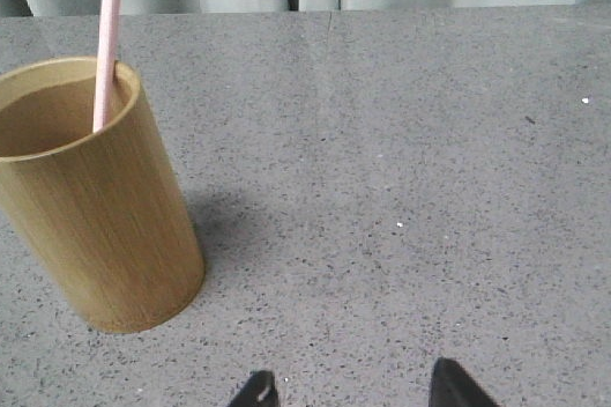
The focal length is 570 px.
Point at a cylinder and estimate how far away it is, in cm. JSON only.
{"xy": [90, 197], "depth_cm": 25.0}
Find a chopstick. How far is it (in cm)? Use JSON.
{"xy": [106, 52], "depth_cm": 27.2}
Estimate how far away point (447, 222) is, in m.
0.377
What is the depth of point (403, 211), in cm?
38.6
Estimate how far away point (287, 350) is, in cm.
31.5
